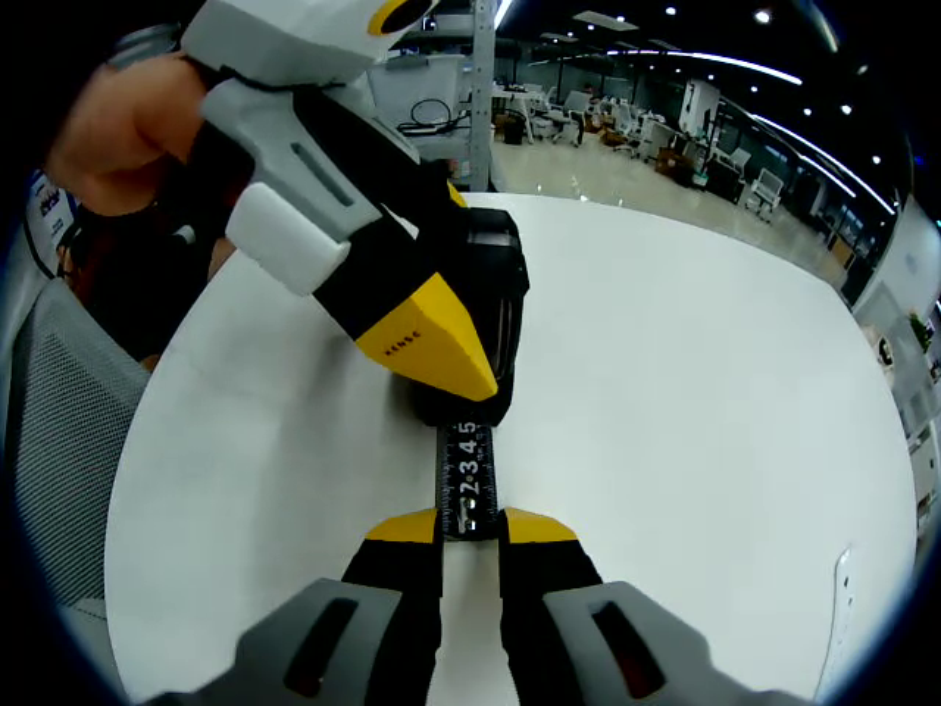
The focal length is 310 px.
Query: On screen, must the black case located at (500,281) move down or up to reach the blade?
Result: Down
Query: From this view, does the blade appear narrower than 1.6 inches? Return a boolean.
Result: True
